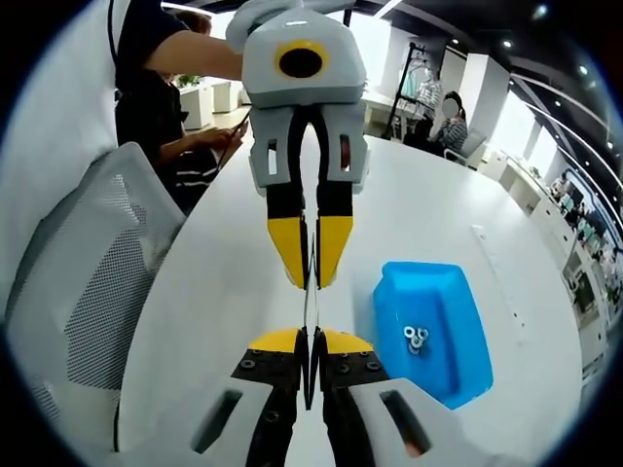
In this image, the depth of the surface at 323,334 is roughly 0.104 meters.
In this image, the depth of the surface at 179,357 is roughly 0.150 meters.
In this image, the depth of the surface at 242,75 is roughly 0.090 meters.
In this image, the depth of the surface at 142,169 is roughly 0.203 meters.
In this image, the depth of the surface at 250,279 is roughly 0.230 meters.
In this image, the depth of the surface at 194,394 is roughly 0.128 meters.
